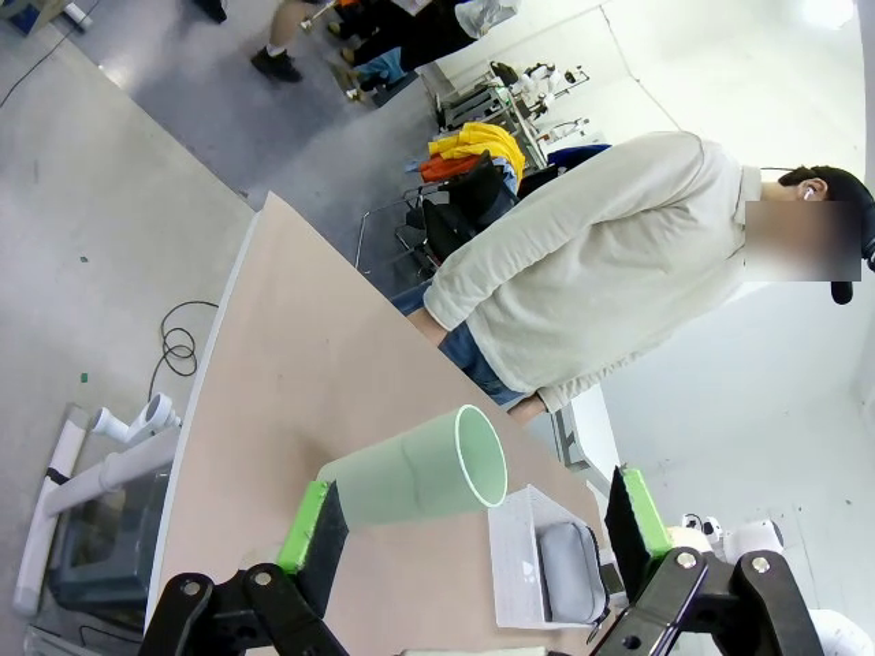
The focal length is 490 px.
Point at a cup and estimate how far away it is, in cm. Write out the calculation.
Position in the image: (417, 473)
Endpoints: (399, 435), (434, 518)
Size in the image = √((434 − 399)² + (518 − 435)²) = 90 px
True size ≈ 7.5 cm
Distance = focal length × true size / size in the image = 490 × 7.5 / 90 = 40.8 cm
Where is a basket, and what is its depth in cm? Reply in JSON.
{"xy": [527, 561], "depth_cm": 64.8}
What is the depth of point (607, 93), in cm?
510.3
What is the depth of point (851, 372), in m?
2.77
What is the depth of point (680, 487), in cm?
346.8
